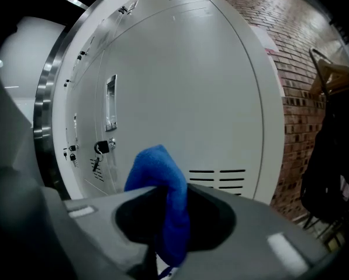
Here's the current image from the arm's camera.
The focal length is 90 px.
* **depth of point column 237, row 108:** 77 mm
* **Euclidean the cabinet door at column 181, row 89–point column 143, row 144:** 87 mm
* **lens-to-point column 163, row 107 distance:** 105 mm
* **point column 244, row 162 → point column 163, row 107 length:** 114 mm
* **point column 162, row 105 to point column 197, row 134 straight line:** 55 mm
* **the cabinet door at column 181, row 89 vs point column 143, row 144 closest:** The cabinet door at column 181, row 89
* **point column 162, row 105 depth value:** 105 mm
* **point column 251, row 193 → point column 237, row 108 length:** 108 mm
